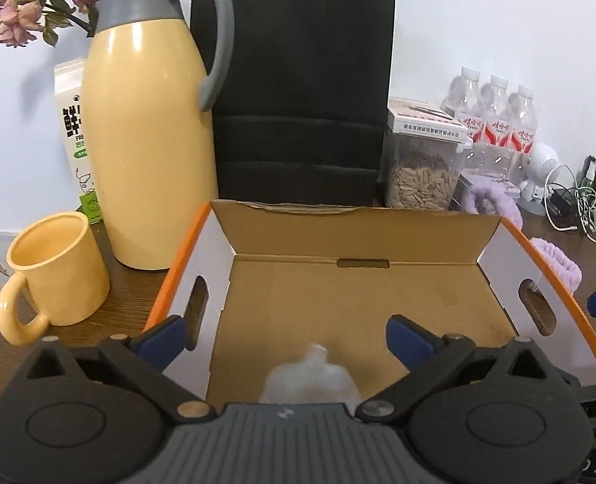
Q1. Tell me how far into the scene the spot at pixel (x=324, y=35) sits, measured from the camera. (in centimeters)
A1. 31.2 centimeters

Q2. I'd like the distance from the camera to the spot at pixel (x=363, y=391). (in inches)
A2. 8.4 inches

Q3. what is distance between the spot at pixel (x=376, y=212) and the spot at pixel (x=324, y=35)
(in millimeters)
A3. 219 millimeters

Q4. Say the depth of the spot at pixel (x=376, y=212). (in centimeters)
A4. 29.8 centimeters

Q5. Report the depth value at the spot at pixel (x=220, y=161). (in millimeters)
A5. 406 millimeters

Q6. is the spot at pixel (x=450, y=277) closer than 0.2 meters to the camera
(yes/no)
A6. no

